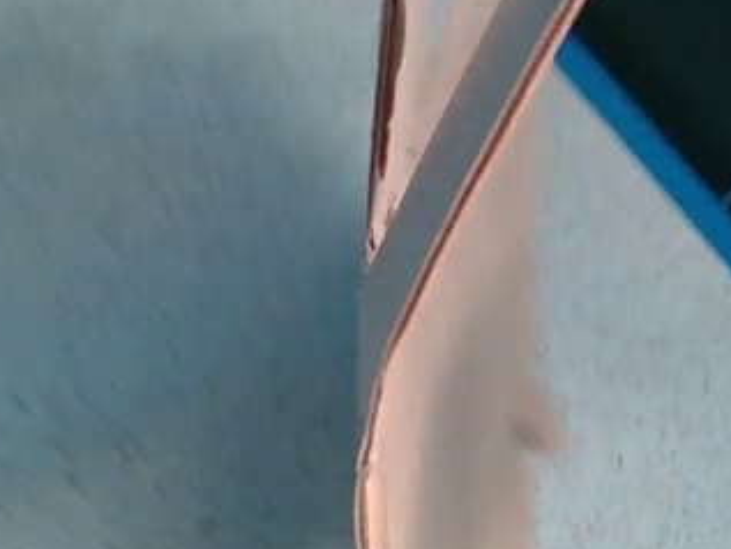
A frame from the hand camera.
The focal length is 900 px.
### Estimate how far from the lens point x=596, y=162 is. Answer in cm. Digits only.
56.4

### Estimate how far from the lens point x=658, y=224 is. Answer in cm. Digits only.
55.3

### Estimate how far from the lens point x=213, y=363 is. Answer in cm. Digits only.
34.2

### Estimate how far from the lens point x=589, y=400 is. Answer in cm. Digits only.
42.6

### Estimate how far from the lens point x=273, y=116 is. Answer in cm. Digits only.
44.9

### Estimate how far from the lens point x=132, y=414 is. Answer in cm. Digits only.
31.3

